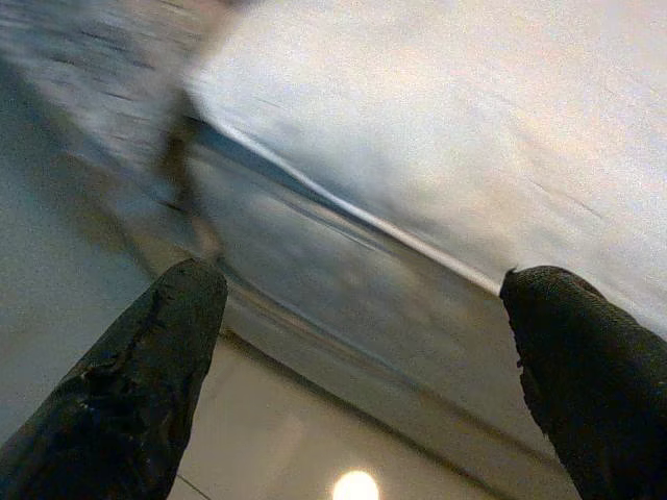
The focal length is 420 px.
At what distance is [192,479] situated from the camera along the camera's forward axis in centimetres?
75.8

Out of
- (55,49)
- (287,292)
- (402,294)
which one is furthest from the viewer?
(287,292)

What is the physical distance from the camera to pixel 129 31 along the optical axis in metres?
0.328

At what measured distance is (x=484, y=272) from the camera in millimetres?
308

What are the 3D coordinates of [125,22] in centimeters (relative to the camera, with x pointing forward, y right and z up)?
(32.4, -16.1, 17.3)

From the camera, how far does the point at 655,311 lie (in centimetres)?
27.3

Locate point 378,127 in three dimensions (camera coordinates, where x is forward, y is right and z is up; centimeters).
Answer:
(33.9, 3.7, 9.6)

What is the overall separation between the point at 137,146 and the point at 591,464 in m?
0.370

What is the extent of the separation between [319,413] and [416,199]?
2.025ft

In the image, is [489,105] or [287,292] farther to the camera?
[287,292]

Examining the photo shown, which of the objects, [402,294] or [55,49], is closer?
[55,49]

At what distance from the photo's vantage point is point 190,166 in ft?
1.372

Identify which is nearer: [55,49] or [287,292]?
[55,49]

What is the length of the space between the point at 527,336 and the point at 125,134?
0.348 meters

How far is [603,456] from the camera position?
6.6cm

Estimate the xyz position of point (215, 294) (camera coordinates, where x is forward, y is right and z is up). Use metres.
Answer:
(0.093, -0.026, -0.011)

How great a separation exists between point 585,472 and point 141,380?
0.242 ft

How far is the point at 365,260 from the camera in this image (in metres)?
0.395

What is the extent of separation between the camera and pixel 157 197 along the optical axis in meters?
0.456

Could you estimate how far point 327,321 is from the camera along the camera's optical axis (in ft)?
1.798

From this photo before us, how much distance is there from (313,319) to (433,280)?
26.1 centimetres

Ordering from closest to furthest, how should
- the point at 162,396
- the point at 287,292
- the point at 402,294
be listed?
1. the point at 162,396
2. the point at 402,294
3. the point at 287,292

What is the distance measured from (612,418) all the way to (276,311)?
1.798 ft
